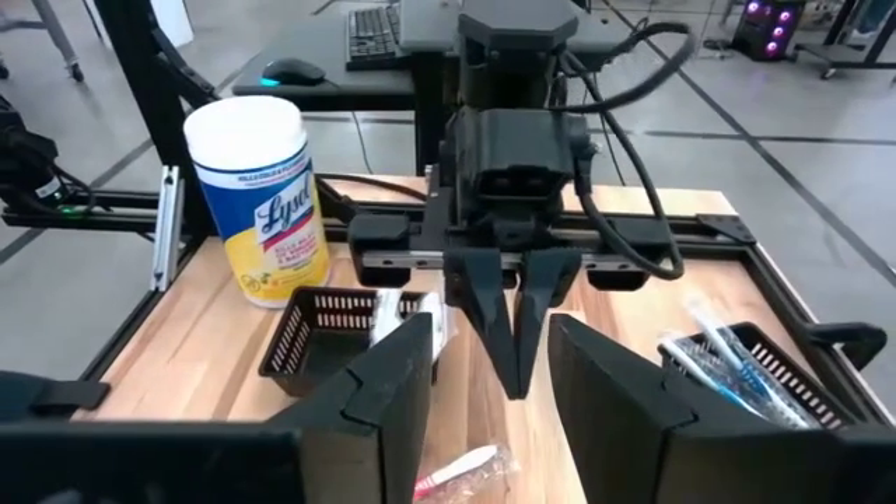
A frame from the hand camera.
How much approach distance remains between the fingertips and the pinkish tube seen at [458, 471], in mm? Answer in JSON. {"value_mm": 193}
